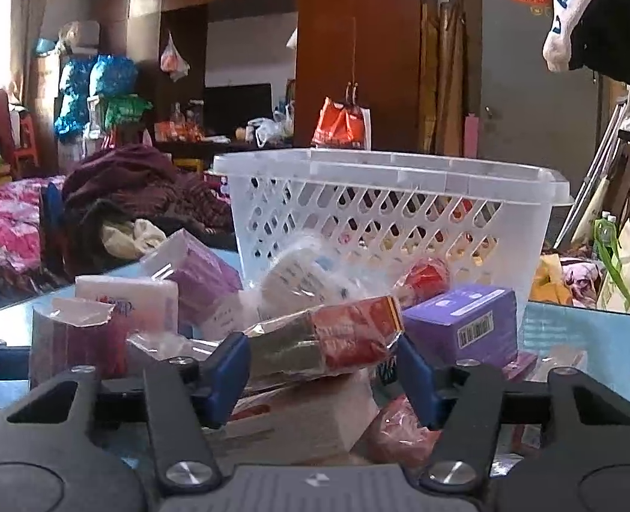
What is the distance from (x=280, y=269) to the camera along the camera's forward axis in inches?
9.04

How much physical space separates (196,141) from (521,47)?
2261 mm

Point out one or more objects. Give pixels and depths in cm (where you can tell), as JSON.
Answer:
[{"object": "purple box", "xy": [468, 322]}, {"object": "basket", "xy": [388, 171], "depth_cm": 29.0}, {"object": "pink-and-white pack", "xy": [130, 298], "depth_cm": 22.3}]

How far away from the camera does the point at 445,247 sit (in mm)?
296

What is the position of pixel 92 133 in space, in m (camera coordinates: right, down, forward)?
(-1.633, -0.877, 2.905)

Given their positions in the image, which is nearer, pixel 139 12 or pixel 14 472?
pixel 14 472

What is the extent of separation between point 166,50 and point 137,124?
62.0 cm

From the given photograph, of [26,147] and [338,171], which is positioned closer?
[338,171]

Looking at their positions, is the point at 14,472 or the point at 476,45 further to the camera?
the point at 476,45

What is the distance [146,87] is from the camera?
3.123 m

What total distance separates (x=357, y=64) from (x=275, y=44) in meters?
0.925

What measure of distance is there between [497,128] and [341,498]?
2.805 metres

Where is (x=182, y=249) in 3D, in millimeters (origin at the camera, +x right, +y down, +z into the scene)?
(-78, -3, 259)

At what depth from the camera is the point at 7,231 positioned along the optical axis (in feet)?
4.058

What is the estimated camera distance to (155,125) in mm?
3146

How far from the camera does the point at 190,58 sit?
3223 mm

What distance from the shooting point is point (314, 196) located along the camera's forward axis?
328mm

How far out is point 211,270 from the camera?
26.6 cm
